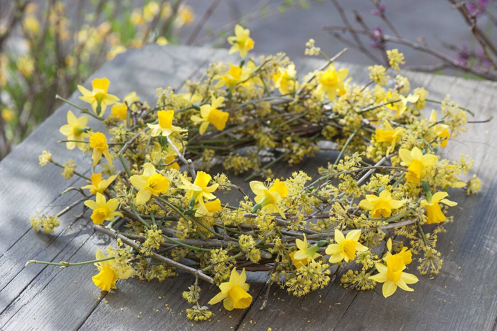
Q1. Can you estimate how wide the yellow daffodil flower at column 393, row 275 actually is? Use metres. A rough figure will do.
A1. 0.05

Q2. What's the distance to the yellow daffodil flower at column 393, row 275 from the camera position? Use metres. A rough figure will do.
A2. 0.96

